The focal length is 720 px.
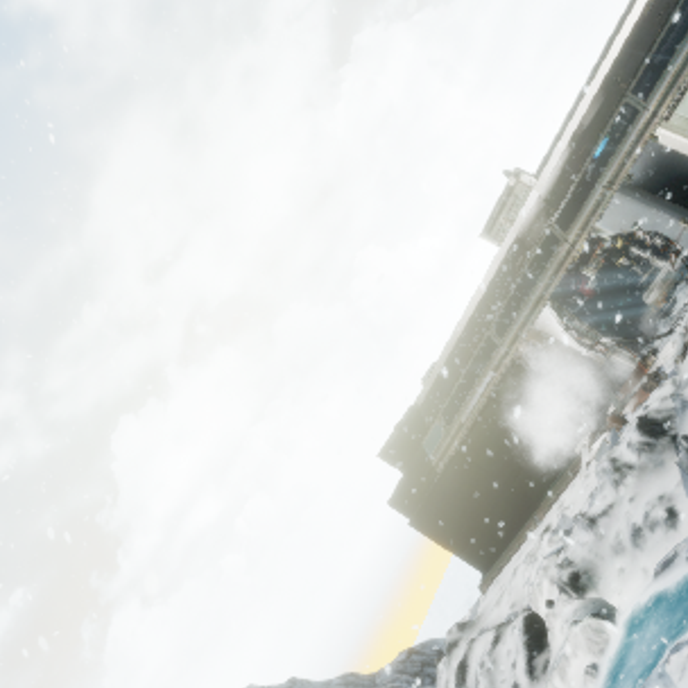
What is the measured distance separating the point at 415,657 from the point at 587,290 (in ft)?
48.7

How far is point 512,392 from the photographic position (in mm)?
21129

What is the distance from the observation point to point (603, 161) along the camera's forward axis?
26.2 metres

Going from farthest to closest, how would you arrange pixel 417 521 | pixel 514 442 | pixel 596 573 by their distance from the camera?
pixel 417 521
pixel 514 442
pixel 596 573

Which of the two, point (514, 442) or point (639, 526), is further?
point (514, 442)

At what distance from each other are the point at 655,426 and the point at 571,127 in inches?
341

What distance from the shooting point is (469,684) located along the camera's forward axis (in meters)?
19.8

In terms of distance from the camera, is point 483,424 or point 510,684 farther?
point 483,424

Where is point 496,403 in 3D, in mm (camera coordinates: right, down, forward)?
(4178, 1584, 21500)

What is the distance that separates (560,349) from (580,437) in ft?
9.15

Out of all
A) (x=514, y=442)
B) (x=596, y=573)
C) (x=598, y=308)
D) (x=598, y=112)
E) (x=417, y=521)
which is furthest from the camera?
(x=598, y=308)

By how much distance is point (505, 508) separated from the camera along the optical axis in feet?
75.3

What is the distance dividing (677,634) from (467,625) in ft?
33.1

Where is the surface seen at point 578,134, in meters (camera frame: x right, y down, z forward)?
(6.15, -5.72, 20.12)

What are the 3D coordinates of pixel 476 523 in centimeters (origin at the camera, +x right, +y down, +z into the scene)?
(392, 544, 2368)

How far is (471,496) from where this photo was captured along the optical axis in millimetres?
23284

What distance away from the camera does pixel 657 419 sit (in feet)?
54.4

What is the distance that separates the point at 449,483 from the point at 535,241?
7.83 metres

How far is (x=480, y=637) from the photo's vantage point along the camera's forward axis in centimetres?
2017

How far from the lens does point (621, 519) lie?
16047 millimetres

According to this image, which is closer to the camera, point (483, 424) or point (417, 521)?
point (483, 424)

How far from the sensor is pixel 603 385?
66.3ft

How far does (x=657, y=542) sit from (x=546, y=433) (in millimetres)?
6592
